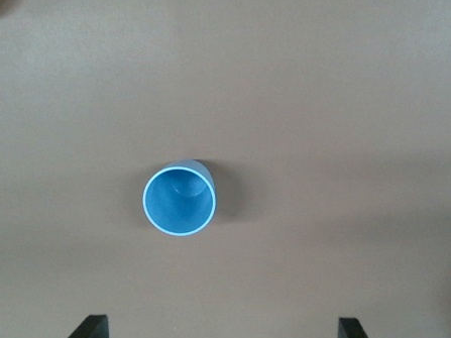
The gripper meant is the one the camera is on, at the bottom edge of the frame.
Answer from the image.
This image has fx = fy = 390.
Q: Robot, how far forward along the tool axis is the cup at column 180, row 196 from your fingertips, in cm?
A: ~36.8cm
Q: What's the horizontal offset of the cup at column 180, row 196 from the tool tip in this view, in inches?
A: left 3.3in
